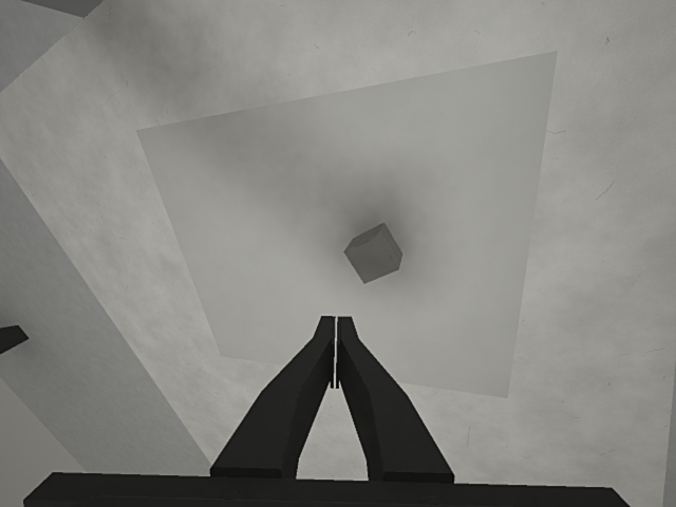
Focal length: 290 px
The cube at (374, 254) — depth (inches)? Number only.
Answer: 10.6
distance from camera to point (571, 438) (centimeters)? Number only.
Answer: 33.7
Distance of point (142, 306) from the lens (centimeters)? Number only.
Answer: 48.4
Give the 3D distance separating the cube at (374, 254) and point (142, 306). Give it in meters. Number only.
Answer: 0.434
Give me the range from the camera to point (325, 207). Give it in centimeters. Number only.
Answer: 30.7
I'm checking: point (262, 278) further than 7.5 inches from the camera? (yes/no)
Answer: yes
